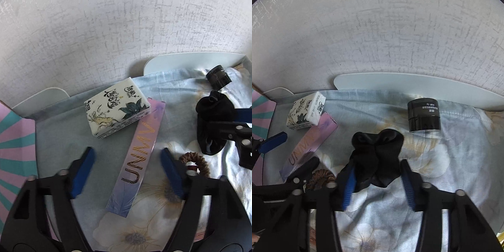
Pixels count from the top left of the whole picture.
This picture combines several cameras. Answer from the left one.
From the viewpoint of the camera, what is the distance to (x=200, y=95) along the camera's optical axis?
0.160 meters

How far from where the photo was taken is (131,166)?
0.422 feet

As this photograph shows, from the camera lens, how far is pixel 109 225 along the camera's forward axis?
0.360 feet

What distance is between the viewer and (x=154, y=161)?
5.24 inches

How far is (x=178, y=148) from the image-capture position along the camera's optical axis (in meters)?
0.135

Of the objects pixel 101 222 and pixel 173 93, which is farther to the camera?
pixel 173 93

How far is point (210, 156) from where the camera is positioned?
12.7cm

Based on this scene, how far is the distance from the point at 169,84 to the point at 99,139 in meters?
0.133

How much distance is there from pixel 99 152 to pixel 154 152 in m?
0.069

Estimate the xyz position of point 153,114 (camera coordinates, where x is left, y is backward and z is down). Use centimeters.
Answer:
(-3.5, -14.8, -1.4)

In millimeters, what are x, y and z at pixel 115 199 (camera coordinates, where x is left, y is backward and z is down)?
(12, -117, 83)

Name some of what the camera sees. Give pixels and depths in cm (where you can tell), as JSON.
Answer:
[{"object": "floral cloth", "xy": [167, 223], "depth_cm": 10.3}, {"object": "white tissue pack", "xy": [116, 110]}, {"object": "scrunchie", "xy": [213, 110]}, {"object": "brown hair tie", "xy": [195, 161]}, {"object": "long pink-lilac box", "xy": [137, 170], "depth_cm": 12.6}]

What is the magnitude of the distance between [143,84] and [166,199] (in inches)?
6.26

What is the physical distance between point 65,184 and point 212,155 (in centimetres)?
16.9

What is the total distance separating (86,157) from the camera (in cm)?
10.1

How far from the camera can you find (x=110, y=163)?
142 millimetres
